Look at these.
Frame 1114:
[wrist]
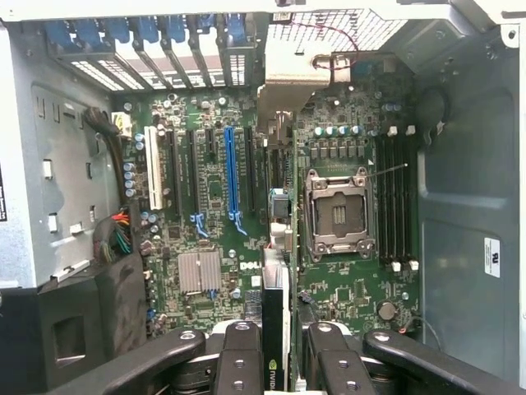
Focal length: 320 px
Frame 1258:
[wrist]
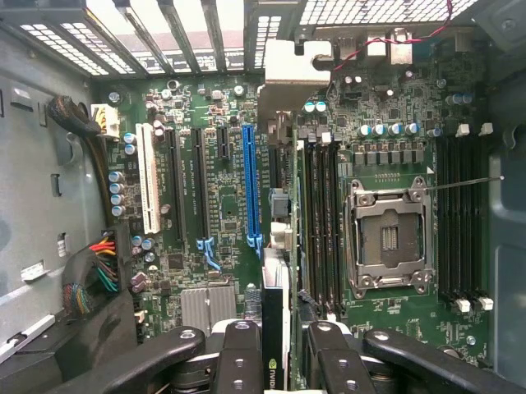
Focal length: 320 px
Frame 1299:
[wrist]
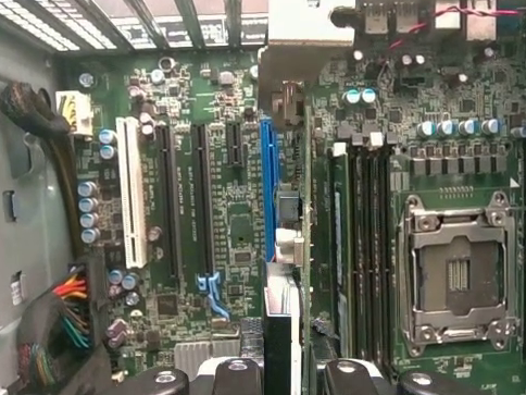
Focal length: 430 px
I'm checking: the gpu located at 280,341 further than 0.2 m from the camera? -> no
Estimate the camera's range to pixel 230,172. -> approx. 0.258 m
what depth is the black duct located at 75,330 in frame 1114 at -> approx. 0.225 m
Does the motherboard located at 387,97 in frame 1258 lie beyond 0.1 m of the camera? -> yes
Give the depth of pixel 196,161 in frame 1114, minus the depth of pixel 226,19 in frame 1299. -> 0.141 m
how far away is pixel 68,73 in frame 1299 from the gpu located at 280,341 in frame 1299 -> approx. 0.205 m
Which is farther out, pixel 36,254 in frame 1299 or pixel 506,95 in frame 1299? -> pixel 506,95 in frame 1299
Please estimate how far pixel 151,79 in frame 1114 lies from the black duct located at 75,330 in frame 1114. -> approx. 0.223 m
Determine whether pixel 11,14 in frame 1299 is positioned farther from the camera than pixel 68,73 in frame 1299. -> no
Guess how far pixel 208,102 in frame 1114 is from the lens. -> approx. 0.346 m
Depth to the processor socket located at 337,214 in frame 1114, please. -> approx. 0.358 m
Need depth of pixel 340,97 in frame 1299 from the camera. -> approx. 0.259 m
